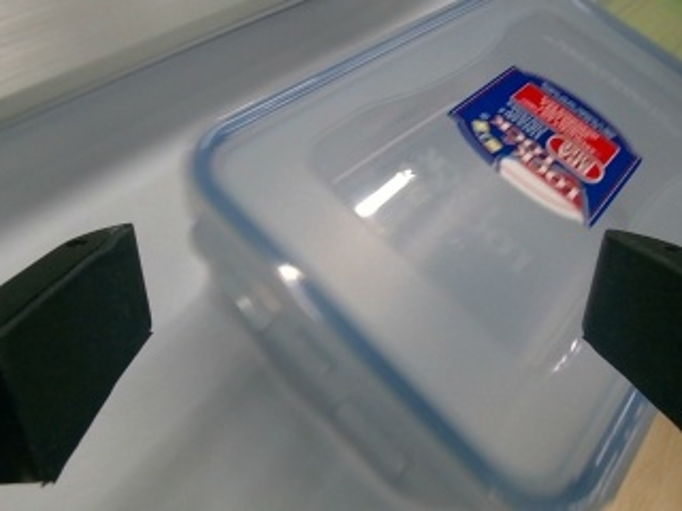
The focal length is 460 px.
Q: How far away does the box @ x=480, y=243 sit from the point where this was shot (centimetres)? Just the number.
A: 11.6
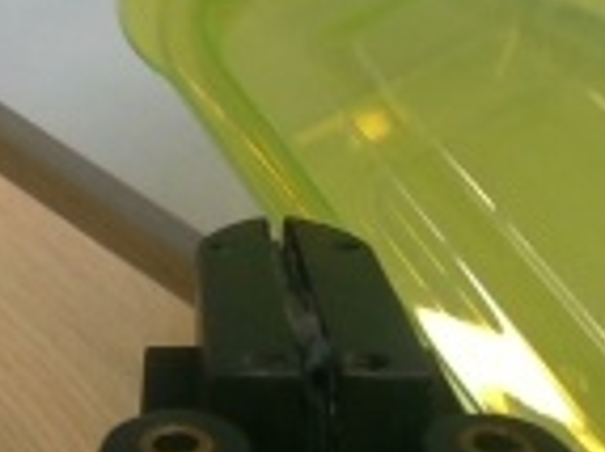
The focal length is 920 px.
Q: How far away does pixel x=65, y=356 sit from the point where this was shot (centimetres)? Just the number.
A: 17.6
